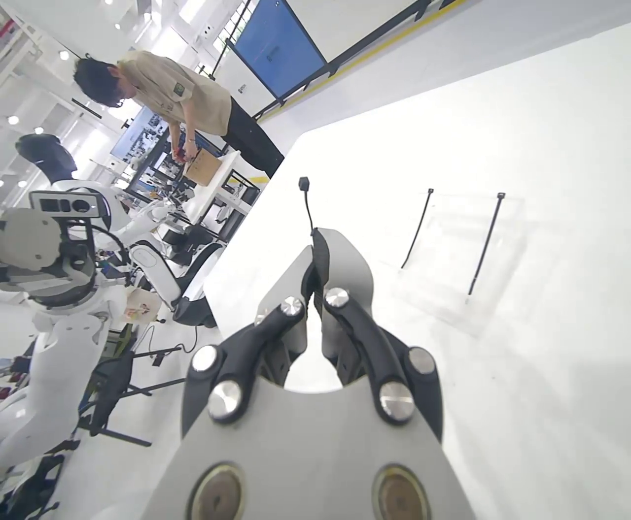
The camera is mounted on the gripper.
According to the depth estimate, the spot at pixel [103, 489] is 201cm from the camera.
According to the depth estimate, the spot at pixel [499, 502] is 14cm from the camera.
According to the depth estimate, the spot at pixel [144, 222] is 139cm from the camera.
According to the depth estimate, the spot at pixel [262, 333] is 7cm from the camera.
